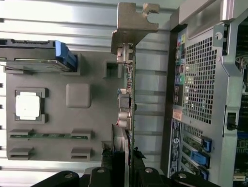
### What distance is point [98, 43] from the camera at?
a: 31.1in
b: 14.3in
c: 67.5in
d: 146.5in
b: 14.3in

### Report the depth value at the silvery metal end bracket located at [132, 24].
a: 4.4in
b: 2.2in
a: 4.4in

### In the actual world, point [102, 145] is how far from point [22, 140]?
a: 6.0in
b: 10.4in
a: 6.0in

### Judge whether point [216, 5] lies more than 4in away from the camera.
a: Yes
b: No
a: Yes

### For this image, determine the depth of point [22, 140].
a: 8.8in
b: 13.5in
b: 13.5in

### What depth would a depth sensor at the camera report for point [102, 145]?
a: 42.6in
b: 13.9in
c: 24.3in
b: 13.9in

